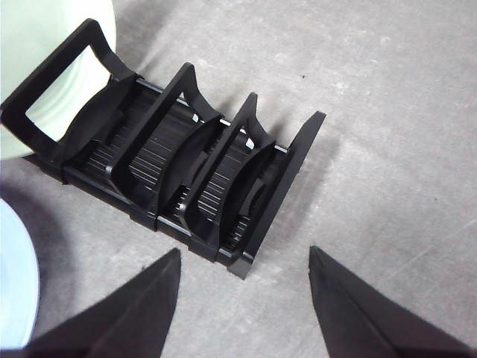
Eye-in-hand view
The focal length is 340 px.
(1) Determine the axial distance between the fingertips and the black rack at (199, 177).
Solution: 9 centimetres
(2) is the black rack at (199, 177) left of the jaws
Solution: yes
